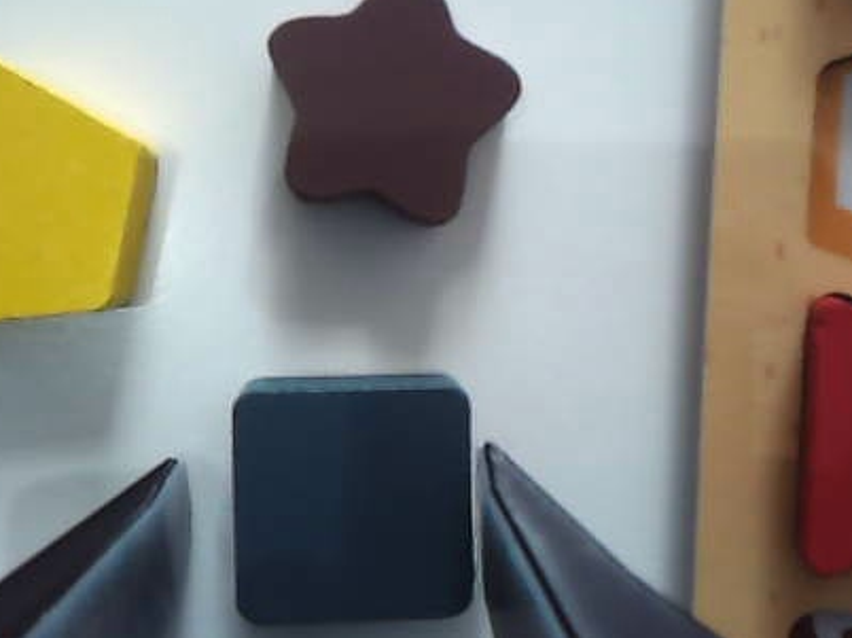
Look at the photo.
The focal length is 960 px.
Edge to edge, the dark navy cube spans 3.1 centimeters.
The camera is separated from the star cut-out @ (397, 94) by 12.7 centimeters.
